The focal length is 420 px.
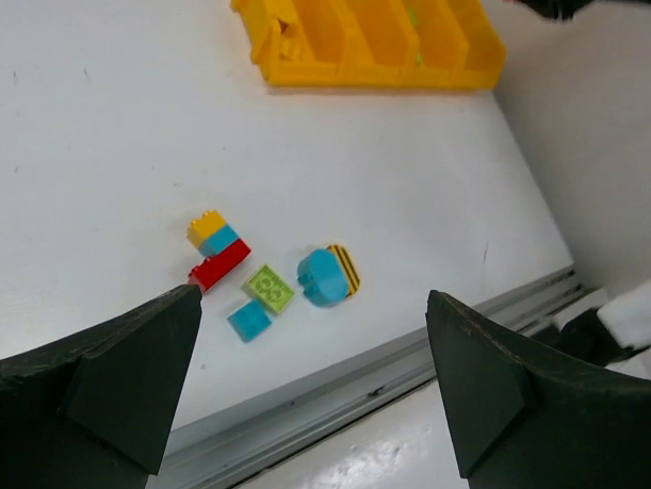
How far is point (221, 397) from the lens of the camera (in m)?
0.399

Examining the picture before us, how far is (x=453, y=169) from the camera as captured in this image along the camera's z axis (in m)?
0.692

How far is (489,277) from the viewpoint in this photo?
0.643 m

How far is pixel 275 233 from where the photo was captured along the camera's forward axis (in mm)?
491

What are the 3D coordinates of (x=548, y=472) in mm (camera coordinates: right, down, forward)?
(37, 38, 68)

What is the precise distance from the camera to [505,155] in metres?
0.783

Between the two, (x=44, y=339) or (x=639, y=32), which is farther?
(x=639, y=32)

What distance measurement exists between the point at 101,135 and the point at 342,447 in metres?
0.411

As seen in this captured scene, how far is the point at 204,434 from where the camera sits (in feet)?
1.259

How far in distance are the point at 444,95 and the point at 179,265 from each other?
1.882 ft

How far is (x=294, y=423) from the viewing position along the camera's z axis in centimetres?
43.2

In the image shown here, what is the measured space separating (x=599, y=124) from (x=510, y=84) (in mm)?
201

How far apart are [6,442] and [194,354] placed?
358 mm

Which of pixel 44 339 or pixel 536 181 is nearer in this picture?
pixel 44 339

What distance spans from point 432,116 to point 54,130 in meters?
0.552

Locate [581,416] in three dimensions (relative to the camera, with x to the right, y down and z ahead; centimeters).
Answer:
(3.6, 2.4, 5.8)

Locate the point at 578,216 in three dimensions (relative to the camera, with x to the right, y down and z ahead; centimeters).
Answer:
(48.5, -5.3, 79.4)

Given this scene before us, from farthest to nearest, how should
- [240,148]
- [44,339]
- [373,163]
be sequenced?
[373,163] > [240,148] > [44,339]

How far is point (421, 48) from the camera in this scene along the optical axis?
0.757 m

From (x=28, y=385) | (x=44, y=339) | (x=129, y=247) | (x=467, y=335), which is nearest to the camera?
(x=28, y=385)

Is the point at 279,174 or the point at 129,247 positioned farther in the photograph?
the point at 279,174

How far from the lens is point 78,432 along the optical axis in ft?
0.256

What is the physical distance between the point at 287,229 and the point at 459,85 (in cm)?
46.3
